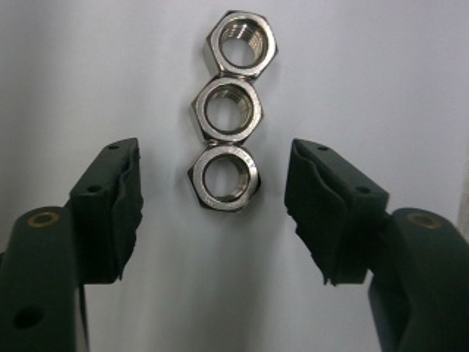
To crop the gripped nut at (224, 87) out of the photo while keeping the small nut at (244, 25), which edge should you trim from: top or bottom? bottom
With scissors working down from the picture's top, which of the gripped nut at (224, 87) or the small nut at (244, 25) do they reach first? the small nut
